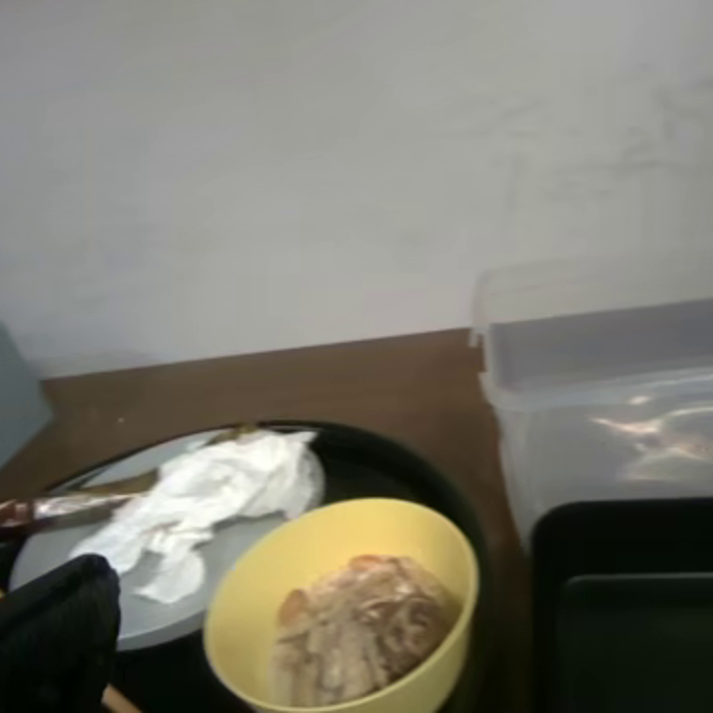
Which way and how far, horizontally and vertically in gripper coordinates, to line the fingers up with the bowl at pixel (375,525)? 2.5 cm left and 14.8 cm down.
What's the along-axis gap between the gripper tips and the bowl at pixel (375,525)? 19.5 cm.
